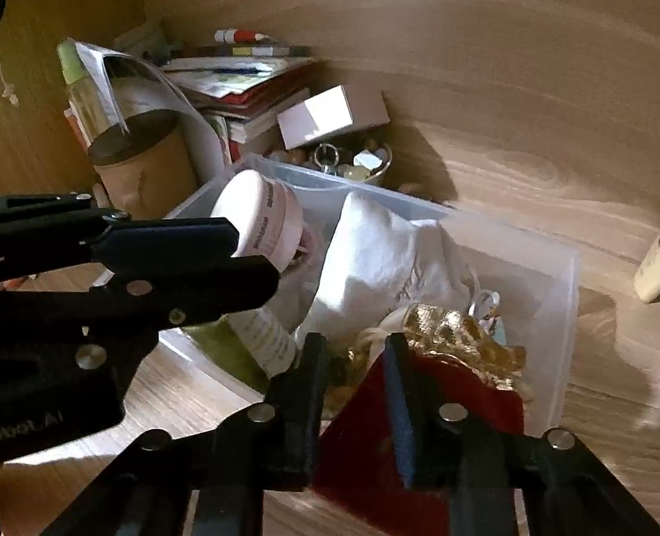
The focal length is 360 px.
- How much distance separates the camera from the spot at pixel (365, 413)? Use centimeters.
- Close to 12.7 centimeters.
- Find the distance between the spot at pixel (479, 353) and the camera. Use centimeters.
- The camera is 13.1 centimeters from the spot at pixel (479, 353).
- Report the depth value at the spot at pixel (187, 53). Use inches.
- I'd estimate 12.0 inches.
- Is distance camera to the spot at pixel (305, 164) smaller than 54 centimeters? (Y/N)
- Y
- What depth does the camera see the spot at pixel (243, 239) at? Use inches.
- Close to 6.6 inches.
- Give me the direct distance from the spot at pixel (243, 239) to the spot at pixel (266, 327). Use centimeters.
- Close to 4.3 centimeters.
